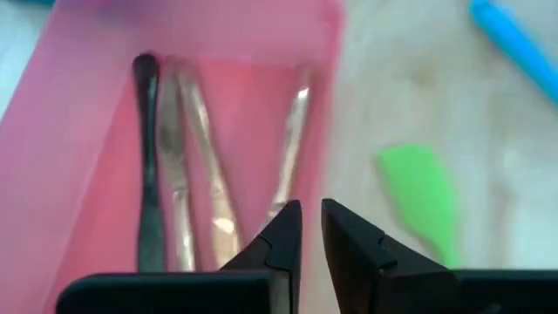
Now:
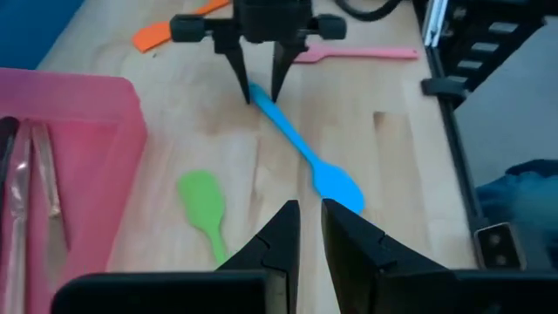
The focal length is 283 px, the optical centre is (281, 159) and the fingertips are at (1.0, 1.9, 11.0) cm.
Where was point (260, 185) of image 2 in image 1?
[509, 176]
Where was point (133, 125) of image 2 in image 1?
[326, 69]
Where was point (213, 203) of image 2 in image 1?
[436, 196]
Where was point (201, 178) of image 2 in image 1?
[411, 157]
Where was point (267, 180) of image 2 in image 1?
[518, 167]
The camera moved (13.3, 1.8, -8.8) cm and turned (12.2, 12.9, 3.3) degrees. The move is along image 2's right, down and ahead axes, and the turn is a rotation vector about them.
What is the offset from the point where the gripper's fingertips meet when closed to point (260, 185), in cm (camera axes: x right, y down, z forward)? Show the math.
Match in image 1: (509, 176)
Lens distortion: small
Corrected for the turn = (509, 176) rotated by (-12.2, -12.9, -3.3) degrees = (425, 221)
Shift in x = 425 - 260 = 165 px
Pixels from centre = 425 - 281 = 144 px
Depth = (focal length * move right - pixels from centre * move ahead) / shift = (283 * 13.3 - 144 * (-8.8)) / 165 = (3763.9 - (-1267.2)) / 165 = 5031.1 / 165 = 30.5 cm
Right of the camera = (x - centre x) * depth / focal length = (260 - 281) * 30.5 / 283 = -2.3 cm
Down from the camera = (y - centre y) * depth / focal length = (185 - 159) * 30.5 / 283 = 2.8 cm
Offset = (right, down, depth) - fingertips = (-2.3, 2.8, 30.5) - (1.0, 1.9, 11.0) = (-3.3, 0.9, 19.5) cm
Between the fingers? no
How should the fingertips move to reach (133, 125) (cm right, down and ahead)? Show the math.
Match in image 1: (326, 69)
Lens distortion: small
Corrected for the turn = (326, 69) rotated by (-12.2, -12.9, -3.3) degrees = (258, 132)
Shift in x = 258 - 133 = 125 px
Pixels from centre = 258 - 281 = -23 px
Depth = (focal length * move right - pixels from centre * move ahead) / shift = (283 * 13.3 - (-23) * (-8.8)) / 125 = (3763.9 - 202.4) / 125 = 3561.5 / 125 = 28.5 cm
Right of the camera = (x - centre x) * depth / focal length = (133 - 281) * 28.5 / 283 = -14.9 cm
Down from the camera = (y - centre y) * depth / focal length = (125 - 159) * 28.5 / 283 = -3.4 cm
Offset = (right, down, depth) - fingertips = (-14.9, -3.4, 28.5) - (1.0, 1.9, 11.0) = (-15.9, -5.3, 17.5) cm
Between the fingers? no
